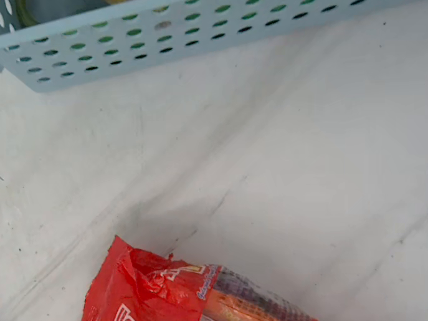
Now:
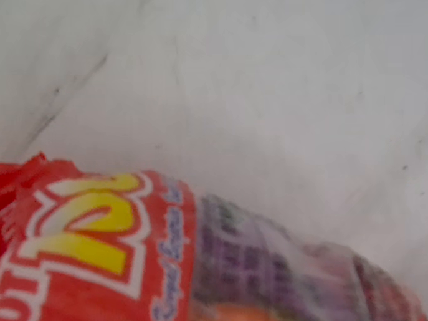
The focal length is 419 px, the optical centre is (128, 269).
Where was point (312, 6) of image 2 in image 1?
[277, 218]
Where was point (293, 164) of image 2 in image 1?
[271, 275]
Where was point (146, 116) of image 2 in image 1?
[211, 250]
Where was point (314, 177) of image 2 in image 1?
[280, 281]
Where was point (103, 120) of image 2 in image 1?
[195, 249]
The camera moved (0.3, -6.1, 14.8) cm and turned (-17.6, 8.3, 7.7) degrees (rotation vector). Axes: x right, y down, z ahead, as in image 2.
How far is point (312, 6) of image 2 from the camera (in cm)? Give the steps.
Match in image 1: (277, 218)
Lens distortion: small, but non-square pixels can throw off triangulation
Depth ≈ 9.3 cm
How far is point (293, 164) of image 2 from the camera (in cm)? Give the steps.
Match in image 1: (271, 275)
Lens distortion: small, but non-square pixels can throw off triangulation
Depth ≈ 10.5 cm
